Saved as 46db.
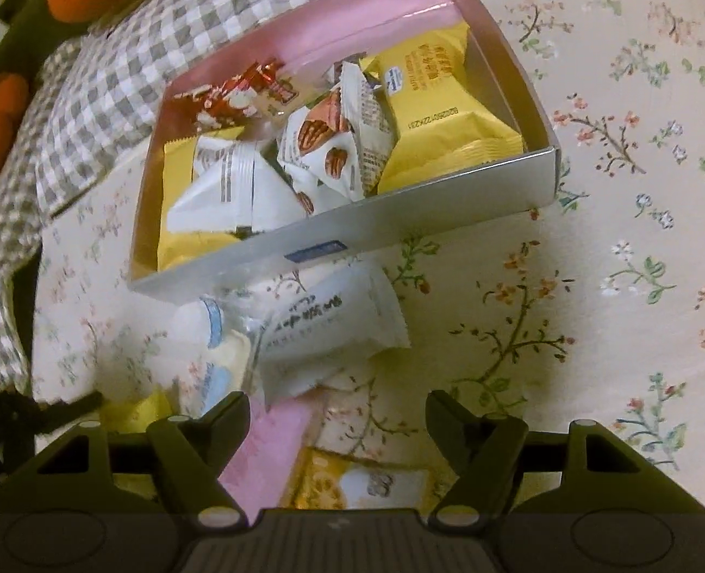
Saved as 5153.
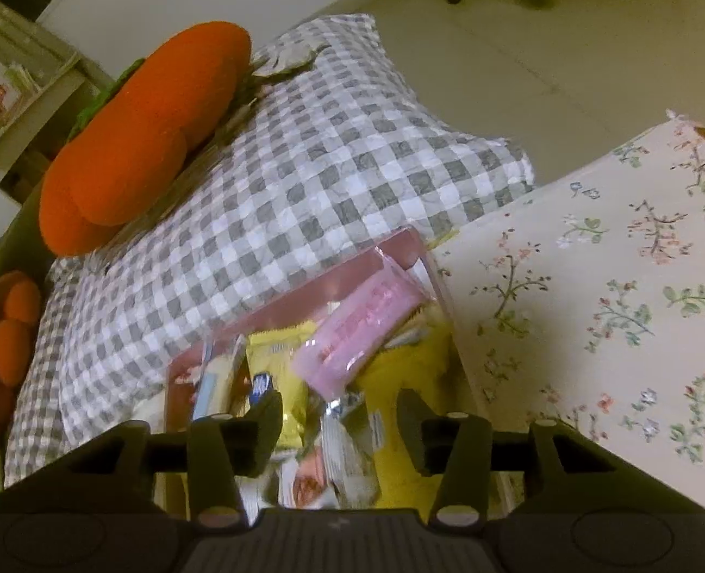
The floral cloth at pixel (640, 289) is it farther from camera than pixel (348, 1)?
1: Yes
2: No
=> 2
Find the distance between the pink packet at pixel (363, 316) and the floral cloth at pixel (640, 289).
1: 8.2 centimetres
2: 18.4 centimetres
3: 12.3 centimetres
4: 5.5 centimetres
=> 2
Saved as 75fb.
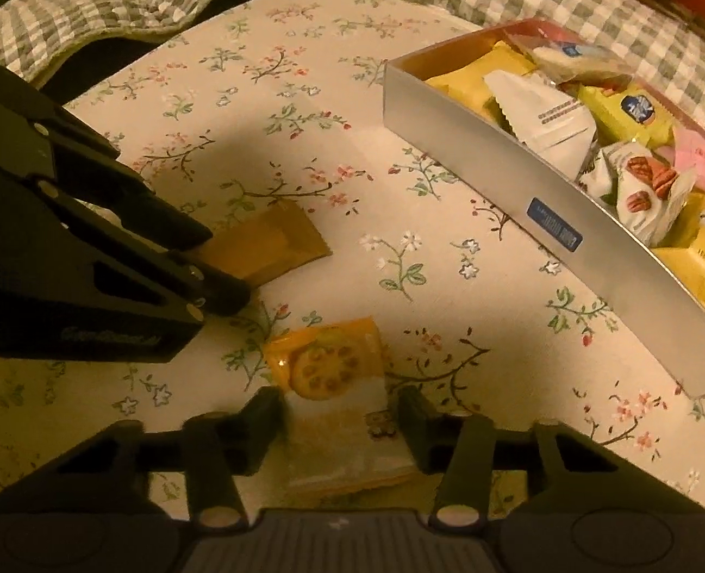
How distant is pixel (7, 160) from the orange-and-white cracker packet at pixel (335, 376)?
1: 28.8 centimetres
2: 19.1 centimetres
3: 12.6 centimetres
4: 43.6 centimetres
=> 3
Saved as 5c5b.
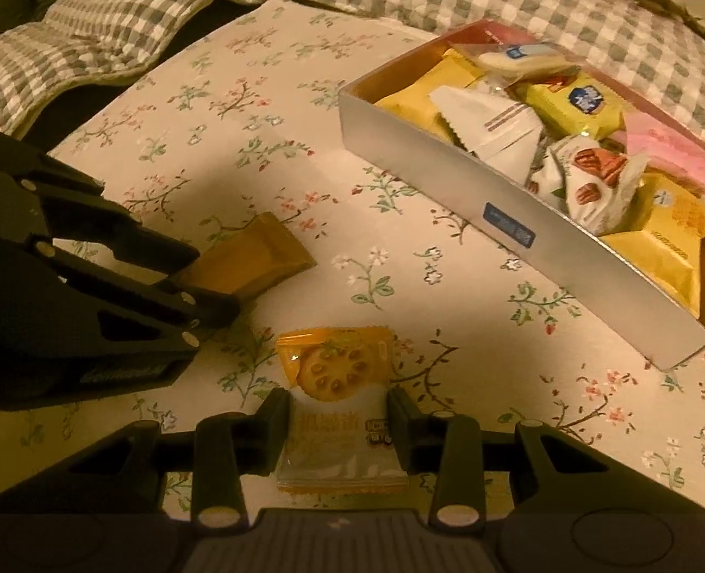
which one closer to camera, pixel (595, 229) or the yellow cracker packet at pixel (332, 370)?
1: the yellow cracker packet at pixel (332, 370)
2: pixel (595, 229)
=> 1
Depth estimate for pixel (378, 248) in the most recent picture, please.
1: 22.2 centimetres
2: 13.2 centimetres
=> 1
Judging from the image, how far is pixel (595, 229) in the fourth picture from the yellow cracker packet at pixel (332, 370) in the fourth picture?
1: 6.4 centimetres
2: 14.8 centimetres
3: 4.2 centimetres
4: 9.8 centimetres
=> 2
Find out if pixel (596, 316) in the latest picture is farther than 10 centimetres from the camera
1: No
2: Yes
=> 2
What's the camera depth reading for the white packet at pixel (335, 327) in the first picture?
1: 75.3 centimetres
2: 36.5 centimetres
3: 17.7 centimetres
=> 3
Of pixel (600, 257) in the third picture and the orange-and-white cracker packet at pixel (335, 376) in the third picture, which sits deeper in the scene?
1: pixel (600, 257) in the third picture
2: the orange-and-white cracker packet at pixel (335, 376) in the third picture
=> 1
